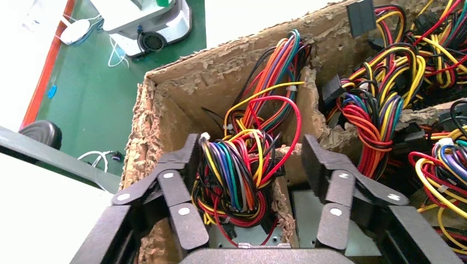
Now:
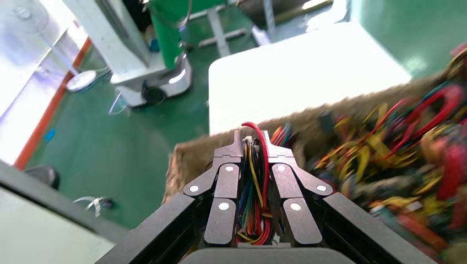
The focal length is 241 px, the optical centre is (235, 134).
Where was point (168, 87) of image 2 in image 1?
[166, 31]
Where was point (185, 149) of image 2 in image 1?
[158, 77]
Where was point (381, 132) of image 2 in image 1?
[447, 29]
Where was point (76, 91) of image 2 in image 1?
[72, 43]
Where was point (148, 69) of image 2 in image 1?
[142, 11]
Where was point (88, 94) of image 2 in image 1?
[84, 46]
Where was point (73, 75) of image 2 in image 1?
[66, 26]
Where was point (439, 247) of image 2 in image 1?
out of view
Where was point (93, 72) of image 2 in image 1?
[86, 21]
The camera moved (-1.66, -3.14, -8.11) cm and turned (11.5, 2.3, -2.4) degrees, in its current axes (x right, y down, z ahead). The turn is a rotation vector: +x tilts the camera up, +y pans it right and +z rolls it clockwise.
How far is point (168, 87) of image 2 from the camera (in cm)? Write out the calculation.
In image 1: (166, 31)
Lens distortion: small
Corrected for the turn = (166, 31) rotated by (-11.5, -2.3, 2.4) degrees = (163, 81)
Disparity in y = 81 - 87 = -6 px, too small to triangulate
Depth ≈ 198.9 cm
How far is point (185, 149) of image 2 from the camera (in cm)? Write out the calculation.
In image 1: (158, 77)
Lens distortion: small
Corrected for the turn = (158, 77) rotated by (-11.5, -2.3, 2.4) degrees = (151, 123)
Disparity in x = 151 - 185 = -34 px
Pixels from centre = 151 - 235 = -84 px
Depth = (focal length × move right - pixels from centre × move ahead) / disparity = (241 × (-1.66) - (-84) × (-8.11)) / (-34) = (-400.06 - 681.24) / (-34) = -1081.3 / (-34) = 31.8 cm
